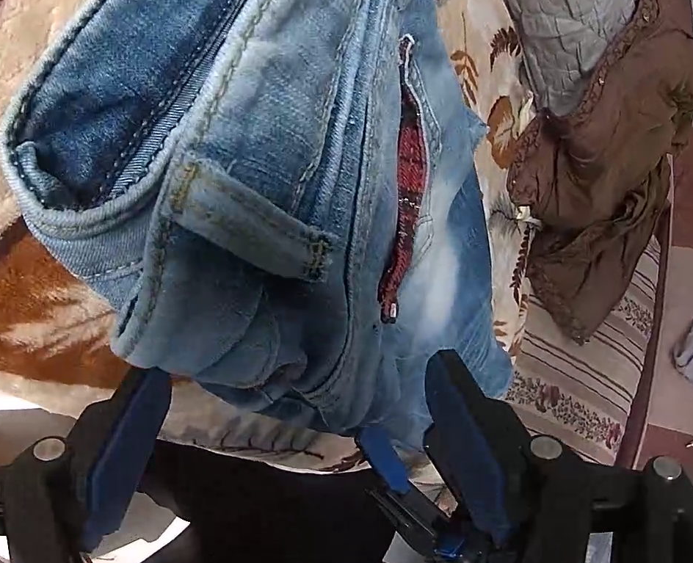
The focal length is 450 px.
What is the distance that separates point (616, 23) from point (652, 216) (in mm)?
394

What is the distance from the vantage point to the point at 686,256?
856 millimetres

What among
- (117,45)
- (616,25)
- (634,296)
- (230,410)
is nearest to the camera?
(117,45)

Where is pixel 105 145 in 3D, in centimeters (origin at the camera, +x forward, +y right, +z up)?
(10.6, -6.5, 3.6)

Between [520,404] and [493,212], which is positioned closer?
[493,212]

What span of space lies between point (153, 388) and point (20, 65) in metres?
0.090

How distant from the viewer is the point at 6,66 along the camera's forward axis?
8.1cm

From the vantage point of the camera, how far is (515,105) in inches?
23.51

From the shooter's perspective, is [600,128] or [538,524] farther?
[600,128]

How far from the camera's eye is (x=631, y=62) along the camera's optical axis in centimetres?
50.7

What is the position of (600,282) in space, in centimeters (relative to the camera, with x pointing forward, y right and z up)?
(74.3, 47.0, -1.3)

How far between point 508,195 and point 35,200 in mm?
630

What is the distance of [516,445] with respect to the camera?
0.083m

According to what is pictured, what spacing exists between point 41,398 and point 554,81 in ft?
2.247

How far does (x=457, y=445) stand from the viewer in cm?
9.7

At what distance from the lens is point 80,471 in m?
0.069

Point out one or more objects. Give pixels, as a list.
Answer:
- jeans (262, 140)

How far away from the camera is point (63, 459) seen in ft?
0.225
